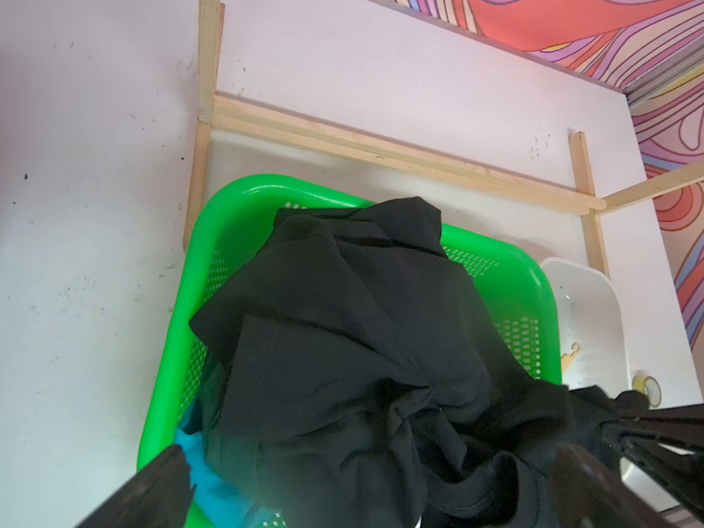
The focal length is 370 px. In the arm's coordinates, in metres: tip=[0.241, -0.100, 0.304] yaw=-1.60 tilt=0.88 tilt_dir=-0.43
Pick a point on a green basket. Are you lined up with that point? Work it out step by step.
Green basket: pixel (234, 226)
Where the gripper would land if lowered straight down: (260, 420)
Gap right in the image: about -0.023 m
Gap up in the image: about 0.140 m
Image right, in the arm's axes = (cos(yaw), sin(yaw)) = (cos(-1.60), sin(-1.60)) = (-0.029, -1.000)
Image up, in the arm's axes = (-sin(yaw), cos(yaw)) = (1.000, -0.029)
Move = gap right * image right + gap up * image up = -0.023 * (-0.029, -1.000) + 0.140 * (1.000, -0.029) = (0.141, 0.019) m
Target = tip + move = (0.241, -0.100) + (0.141, 0.019) = (0.382, -0.081) m
Distance to move = sqrt(0.141^2 + 0.019^2) = 0.142 m
Lined up (within 0.02 m)? 0.142 >= 0.02, so no
